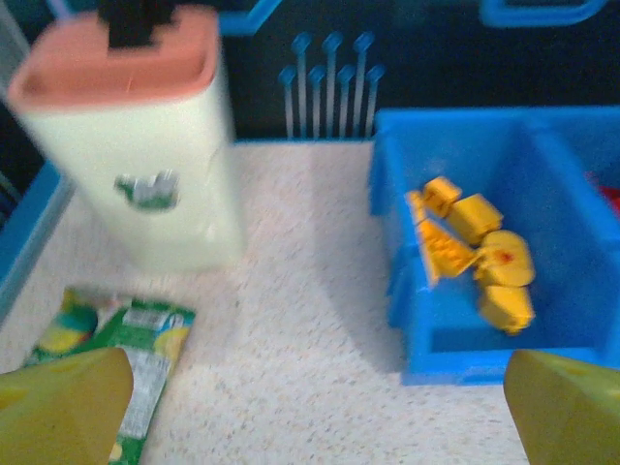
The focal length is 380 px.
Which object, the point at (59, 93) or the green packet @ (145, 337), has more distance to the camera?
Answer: Farther: the green packet @ (145, 337)
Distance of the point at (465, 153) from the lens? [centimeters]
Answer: 39.6 cm, roughly.
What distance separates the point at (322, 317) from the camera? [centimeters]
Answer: Roughly 35.5 cm from the viewpoint.
